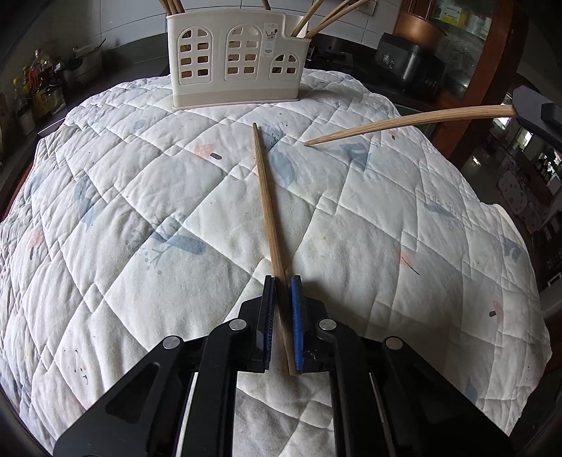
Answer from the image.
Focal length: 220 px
Q1. hey which is further back, the chopstick located at column 266, row 211 or the spot at column 223, row 279
A1. the chopstick located at column 266, row 211

Q2. hey which is further back, the quilt located at column 140, row 211 or the spot at column 275, row 349
A2. the quilt located at column 140, row 211

Q3. hey which is further back, the spot at column 426, row 305 or the spot at column 213, row 179
A3. the spot at column 213, row 179

Q4. hey which is further back, the spot at column 413, row 111 or the spot at column 244, row 275
A4. the spot at column 413, row 111

Q5. What's the distance to the spot at column 169, row 194 from the camera position?
A5. roughly 15.4 cm

Q6. How far is the quilt located at column 140, row 211 located from the chopstick located at column 266, row 211?
A6. roughly 10.0 cm

Q7. dist the spot at column 426, row 305 to the spot at column 213, row 179?
A7. roughly 19.8 cm

